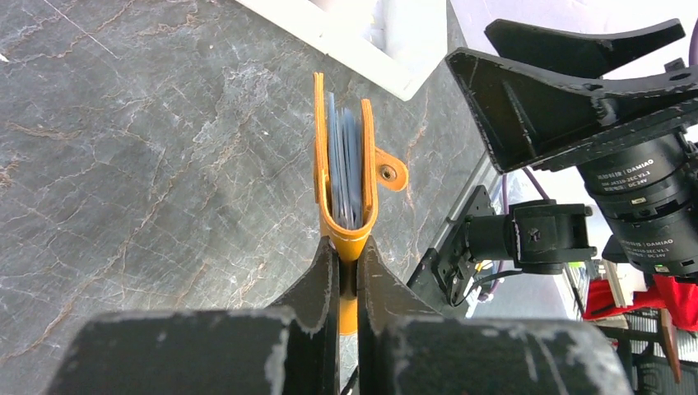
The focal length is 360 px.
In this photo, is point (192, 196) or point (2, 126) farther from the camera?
point (192, 196)

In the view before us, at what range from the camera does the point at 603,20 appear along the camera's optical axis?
0.533 meters

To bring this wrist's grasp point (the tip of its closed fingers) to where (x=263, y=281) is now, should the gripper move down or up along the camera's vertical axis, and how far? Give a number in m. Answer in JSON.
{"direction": "down", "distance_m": 0.046}

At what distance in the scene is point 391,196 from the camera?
40.7 centimetres

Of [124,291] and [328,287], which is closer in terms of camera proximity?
[328,287]

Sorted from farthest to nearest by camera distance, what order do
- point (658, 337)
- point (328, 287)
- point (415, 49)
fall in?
point (658, 337), point (415, 49), point (328, 287)

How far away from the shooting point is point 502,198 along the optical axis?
636 millimetres

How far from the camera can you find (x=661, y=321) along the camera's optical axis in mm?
2751

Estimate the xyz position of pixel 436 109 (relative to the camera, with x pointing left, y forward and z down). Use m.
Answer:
(-0.117, 0.509, -0.127)

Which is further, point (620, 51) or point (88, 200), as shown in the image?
point (620, 51)

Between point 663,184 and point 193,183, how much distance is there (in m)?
0.301

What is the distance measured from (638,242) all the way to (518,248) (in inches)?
7.72

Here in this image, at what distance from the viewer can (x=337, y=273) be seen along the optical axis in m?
0.102

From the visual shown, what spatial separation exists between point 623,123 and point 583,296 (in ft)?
3.238

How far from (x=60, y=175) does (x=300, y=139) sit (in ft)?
0.573

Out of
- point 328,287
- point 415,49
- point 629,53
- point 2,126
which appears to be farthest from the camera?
point 415,49

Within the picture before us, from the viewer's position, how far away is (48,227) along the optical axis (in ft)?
0.620

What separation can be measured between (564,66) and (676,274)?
0.165 metres

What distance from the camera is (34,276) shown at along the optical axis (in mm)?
183

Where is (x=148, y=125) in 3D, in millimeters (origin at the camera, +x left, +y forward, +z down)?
(135, 231, -48)

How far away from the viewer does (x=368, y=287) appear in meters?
0.090

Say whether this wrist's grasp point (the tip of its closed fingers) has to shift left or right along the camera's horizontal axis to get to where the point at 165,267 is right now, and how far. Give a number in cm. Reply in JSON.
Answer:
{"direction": "left", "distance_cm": 12.0}

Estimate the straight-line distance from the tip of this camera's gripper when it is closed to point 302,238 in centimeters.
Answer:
16.6

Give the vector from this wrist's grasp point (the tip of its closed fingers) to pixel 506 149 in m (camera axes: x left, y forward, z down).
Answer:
(-0.094, 0.067, -0.049)

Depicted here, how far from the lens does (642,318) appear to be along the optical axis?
3072 mm

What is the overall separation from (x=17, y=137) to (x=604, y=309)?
1714mm

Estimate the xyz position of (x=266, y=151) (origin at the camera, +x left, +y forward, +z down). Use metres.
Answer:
(0.073, 0.293, -0.038)
